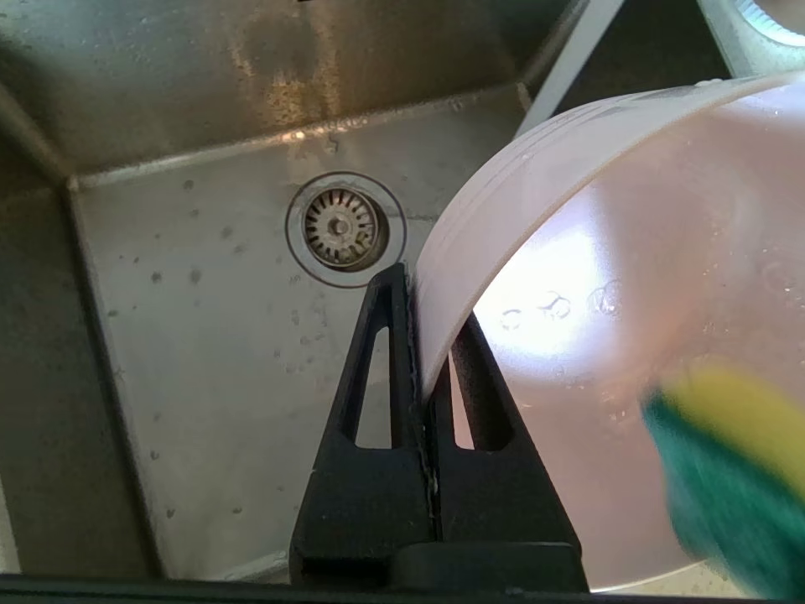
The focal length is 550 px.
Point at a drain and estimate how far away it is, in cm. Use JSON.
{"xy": [344, 215], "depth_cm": 53.7}
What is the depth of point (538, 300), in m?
0.171
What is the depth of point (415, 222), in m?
0.550
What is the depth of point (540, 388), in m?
0.178
